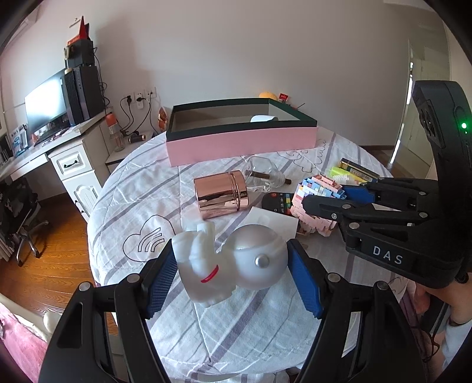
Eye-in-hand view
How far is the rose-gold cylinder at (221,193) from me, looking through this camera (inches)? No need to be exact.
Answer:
About 7 inches.
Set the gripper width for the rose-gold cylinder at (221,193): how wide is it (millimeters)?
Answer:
About 51 millimeters.
